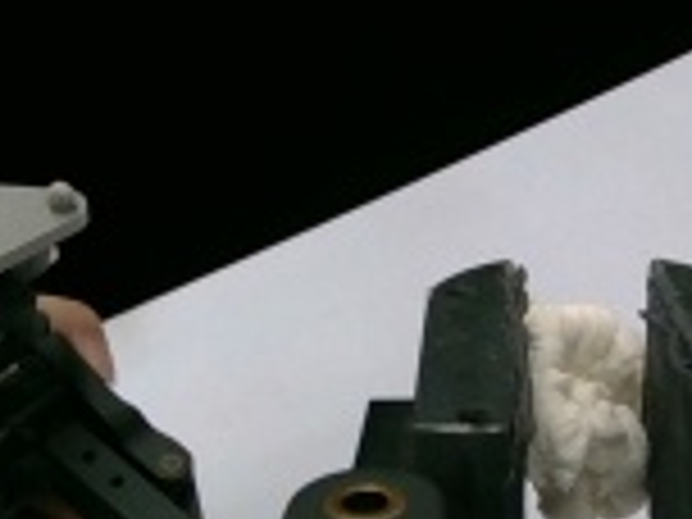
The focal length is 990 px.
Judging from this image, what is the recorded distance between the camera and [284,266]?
0.53m

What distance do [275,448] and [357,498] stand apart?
0.34m

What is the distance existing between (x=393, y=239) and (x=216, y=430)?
14.2 cm

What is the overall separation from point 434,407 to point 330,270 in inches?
17.05

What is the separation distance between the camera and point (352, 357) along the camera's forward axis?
437 millimetres

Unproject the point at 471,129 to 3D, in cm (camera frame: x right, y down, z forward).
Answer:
(15.3, -15.5, 117.7)

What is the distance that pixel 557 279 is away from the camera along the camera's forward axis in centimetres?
42.5

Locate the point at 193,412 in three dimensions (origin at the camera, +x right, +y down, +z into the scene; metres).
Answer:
(-0.064, 0.067, 0.449)

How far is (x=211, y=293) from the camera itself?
1.757 ft

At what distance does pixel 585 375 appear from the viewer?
0.338 feet

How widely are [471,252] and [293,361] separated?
99mm

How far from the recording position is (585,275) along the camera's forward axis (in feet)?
1.38

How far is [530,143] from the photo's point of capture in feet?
1.79

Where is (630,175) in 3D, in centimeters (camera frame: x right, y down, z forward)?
(14.2, -4.2, 47.7)

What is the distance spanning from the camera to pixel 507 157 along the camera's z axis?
0.54 m

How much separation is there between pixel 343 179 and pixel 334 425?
0.78 m

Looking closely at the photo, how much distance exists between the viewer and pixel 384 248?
1.664 feet
